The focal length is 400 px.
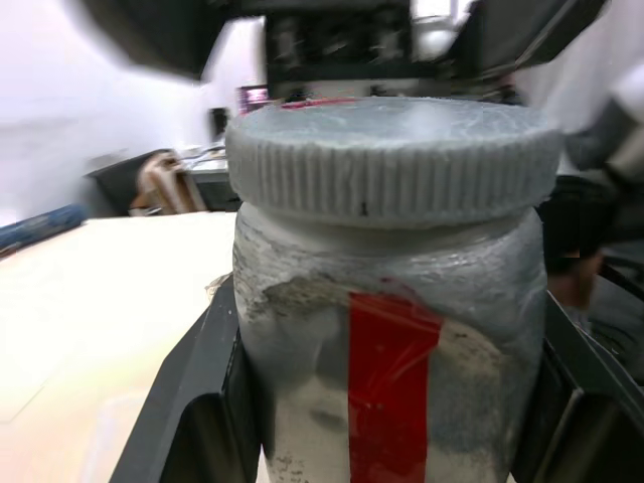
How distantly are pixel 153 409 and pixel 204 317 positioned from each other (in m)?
0.02

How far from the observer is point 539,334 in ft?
0.20

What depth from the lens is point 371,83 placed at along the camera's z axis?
120 millimetres

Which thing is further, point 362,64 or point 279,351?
point 362,64

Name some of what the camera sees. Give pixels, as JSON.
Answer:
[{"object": "lid", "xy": [392, 151]}]

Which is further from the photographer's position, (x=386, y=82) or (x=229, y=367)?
(x=386, y=82)

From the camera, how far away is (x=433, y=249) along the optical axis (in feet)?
0.18

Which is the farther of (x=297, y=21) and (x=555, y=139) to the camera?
(x=297, y=21)

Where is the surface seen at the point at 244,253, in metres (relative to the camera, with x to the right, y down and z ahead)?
(-0.013, 0.002, 0.060)

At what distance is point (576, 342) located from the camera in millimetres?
62

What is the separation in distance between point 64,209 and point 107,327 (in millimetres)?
528

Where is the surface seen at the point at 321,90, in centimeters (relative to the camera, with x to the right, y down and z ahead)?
(-0.2, -4.5, 11.8)

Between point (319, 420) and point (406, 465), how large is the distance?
0.01 meters

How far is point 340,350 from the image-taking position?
0.06 m

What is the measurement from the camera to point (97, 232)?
746 mm

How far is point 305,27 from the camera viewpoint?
0.11 m

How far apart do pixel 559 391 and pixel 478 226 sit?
28 millimetres

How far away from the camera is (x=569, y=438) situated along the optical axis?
0.06 metres
